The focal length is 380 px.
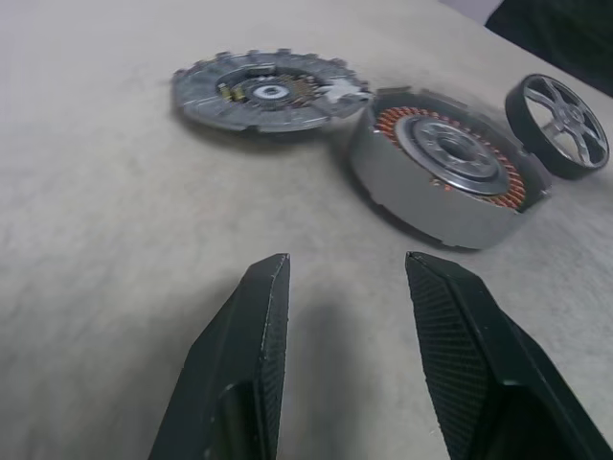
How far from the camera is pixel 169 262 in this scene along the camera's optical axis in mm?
116

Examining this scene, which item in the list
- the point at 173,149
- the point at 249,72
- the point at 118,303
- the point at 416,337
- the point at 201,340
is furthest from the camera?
the point at 249,72

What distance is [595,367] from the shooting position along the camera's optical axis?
0.138 meters

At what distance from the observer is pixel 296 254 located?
13.3 centimetres

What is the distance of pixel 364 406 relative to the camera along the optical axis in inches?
4.02

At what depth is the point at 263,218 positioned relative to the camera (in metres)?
0.140

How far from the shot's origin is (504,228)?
0.151 meters

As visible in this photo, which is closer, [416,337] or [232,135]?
[416,337]

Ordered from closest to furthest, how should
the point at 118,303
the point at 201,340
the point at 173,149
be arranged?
the point at 201,340 → the point at 118,303 → the point at 173,149

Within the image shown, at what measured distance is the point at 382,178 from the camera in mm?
154

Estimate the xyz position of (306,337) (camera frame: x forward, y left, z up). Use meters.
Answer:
(0.111, 0.000, -0.031)

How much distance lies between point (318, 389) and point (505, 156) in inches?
6.28

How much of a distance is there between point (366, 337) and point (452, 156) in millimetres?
97

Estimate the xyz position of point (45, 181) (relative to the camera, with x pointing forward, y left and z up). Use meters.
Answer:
(0.123, 0.086, 0.017)

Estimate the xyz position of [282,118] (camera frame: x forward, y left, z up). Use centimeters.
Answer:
(15.4, 1.0, 4.6)

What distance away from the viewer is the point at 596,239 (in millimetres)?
204

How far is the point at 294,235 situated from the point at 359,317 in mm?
38

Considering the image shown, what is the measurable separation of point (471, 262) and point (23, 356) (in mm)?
155

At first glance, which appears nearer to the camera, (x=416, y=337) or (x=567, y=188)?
(x=416, y=337)

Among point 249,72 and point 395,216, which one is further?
point 249,72

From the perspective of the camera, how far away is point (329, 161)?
181 mm

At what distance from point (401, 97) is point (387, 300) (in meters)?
0.116

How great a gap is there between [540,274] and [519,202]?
0.112 ft
